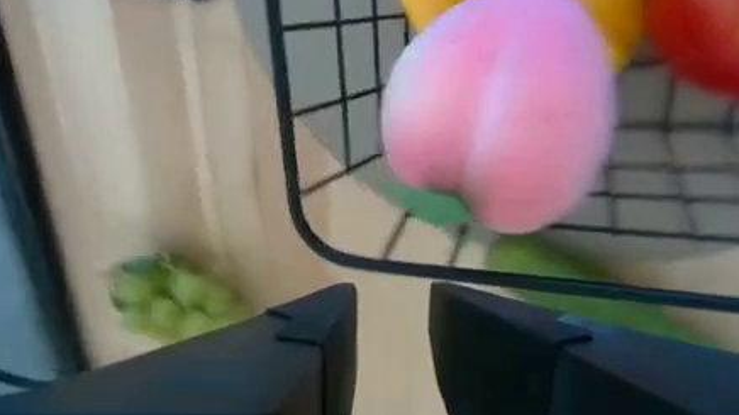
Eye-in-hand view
**Question:** I need to know which is nearer the camera, point (455, 337) or point (490, 63).
**Answer:** point (455, 337)

**Question:** what depth is point (714, 102) at
(Unit: meters)
**Answer:** 0.258 m

**Question:** depth of point (455, 73)
(Unit: meters)
**Answer:** 0.173 m

